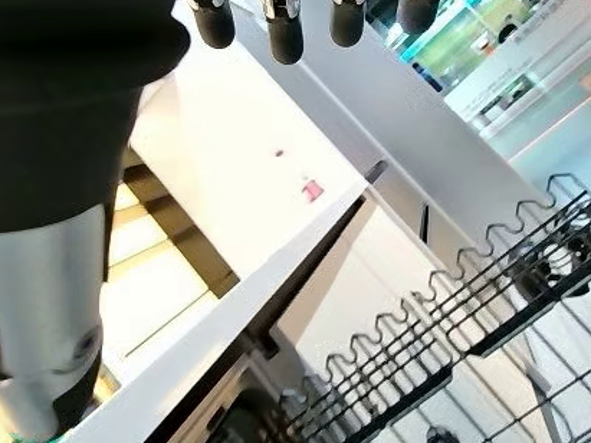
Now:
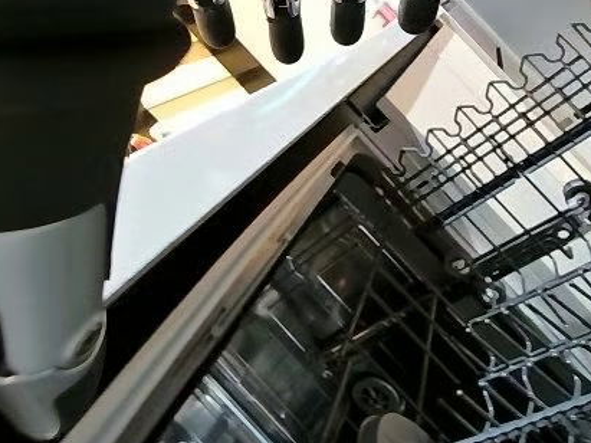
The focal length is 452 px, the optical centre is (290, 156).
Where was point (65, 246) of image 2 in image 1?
on the gripper
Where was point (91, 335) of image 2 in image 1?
on the gripper
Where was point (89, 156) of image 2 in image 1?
on the gripper
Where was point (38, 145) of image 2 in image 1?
on the gripper
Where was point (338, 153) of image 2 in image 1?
[221, 397]
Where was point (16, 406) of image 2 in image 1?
on the gripper
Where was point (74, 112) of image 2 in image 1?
on the gripper
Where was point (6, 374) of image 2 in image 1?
on the gripper
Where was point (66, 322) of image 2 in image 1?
on the gripper
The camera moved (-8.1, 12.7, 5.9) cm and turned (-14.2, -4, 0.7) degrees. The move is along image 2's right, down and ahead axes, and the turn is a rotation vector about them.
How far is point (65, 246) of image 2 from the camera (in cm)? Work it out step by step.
Same point in image 1: it moves with the camera, so can't triangulate
Estimated depth: about 6.6 cm
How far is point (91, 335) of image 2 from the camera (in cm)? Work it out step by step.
Same point in image 1: it moves with the camera, so can't triangulate
Estimated depth: about 7.6 cm
